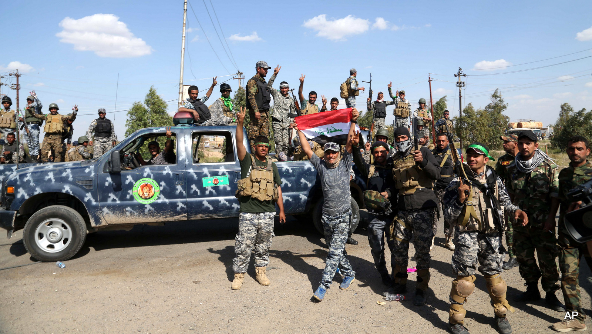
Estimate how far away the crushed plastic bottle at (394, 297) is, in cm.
425.8
